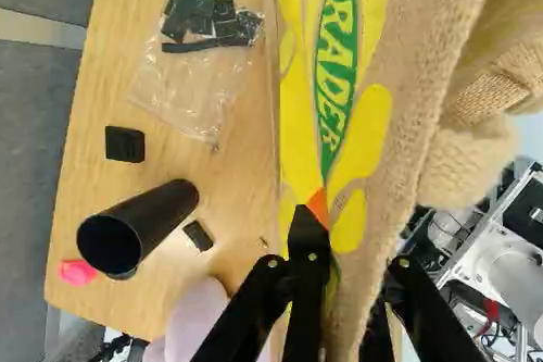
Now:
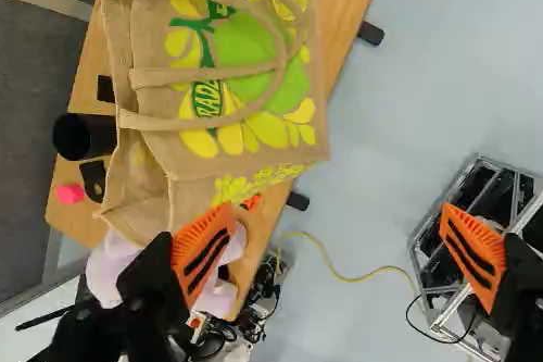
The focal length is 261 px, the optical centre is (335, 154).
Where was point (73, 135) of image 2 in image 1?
[103, 233]
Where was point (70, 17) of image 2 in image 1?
[54, 47]
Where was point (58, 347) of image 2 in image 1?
on the gripper
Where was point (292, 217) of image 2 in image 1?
hidden
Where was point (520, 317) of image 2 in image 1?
on the gripper
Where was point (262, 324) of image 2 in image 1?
hidden
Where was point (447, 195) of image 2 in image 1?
hidden
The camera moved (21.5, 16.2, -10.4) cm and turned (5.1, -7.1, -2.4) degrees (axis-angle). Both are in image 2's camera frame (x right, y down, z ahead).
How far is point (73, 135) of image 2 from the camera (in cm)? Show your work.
Same point in image 1: (103, 233)
Lens distortion: small
Corrected for the turn = (103, 233) rotated by (-5.1, 7.1, 2.4) degrees = (147, 242)
Parallax in y = 242 - 135 = 107 px
Pixels from centre = 242 - 154 = 88 px
Depth = (focal length * move down - pixels from centre * move ahead) / parallax = (261 * 16.2 - 88 * (-10.4)) / 107 = (4228.2 - (-915.2)) / 107 = 5143.4 / 107 = 48.1 cm
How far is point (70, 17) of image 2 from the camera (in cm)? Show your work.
Same point in image 1: (54, 47)
Lens distortion: too large to triangulate
Depth by eye ~ 57.4 cm
